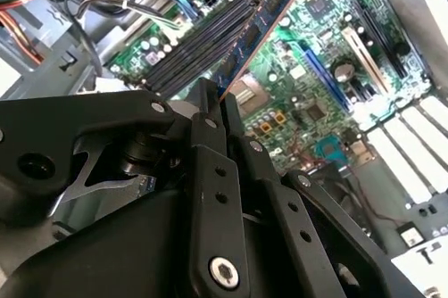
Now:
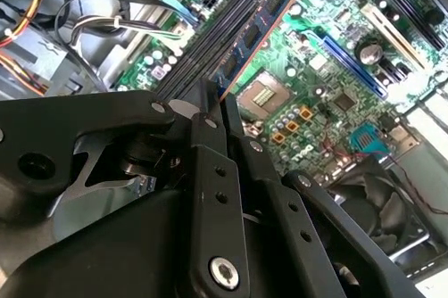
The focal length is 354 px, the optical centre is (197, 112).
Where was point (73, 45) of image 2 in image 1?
[78, 19]
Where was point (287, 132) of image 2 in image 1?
[260, 132]
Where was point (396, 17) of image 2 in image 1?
[370, 43]
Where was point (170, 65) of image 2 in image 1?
[165, 53]
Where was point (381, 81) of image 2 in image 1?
[350, 98]
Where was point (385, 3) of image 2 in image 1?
[363, 29]
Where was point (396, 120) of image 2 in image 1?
[358, 136]
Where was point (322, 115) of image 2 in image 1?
[294, 121]
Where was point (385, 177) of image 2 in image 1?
[342, 184]
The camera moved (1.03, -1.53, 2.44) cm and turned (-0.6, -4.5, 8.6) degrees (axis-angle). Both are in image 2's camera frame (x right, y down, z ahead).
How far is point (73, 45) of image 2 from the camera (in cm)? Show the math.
Same point in image 1: (78, 19)
Lens distortion: small
Without the rotation = (78, 19) rotated by (0.6, 4.5, -8.6) degrees = (95, 34)
Parallax in x = 95 − 73 = 22 px
Pixels from centre = 95 − 197 = -102 px
Depth = (focal length × move right − pixels from centre × move ahead) ÷ parallax = (354 × 1.03 − (-102) × 2.44) ÷ 22 = (364.62 − (-248.88)) ÷ 22 = 613.5 ÷ 22 = 27.9 cm
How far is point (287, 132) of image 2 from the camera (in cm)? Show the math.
Same point in image 1: (260, 132)
Lens distortion: small
Without the rotation = (260, 132) rotated by (0.6, 4.5, -8.6) degrees = (291, 117)
Parallax in y = 117 − 132 = -15 px
Pixels from centre = 117 − 112 = 5 px
Depth = (focal length × move down − pixels from centre × move ahead) ÷ parallax = (354 × (-1.53) − 5 × 2.44) ÷ (-15) = (-541.62 − 12.2) ÷ (-15) = -553.82 ÷ (-15) = 36.9 cm
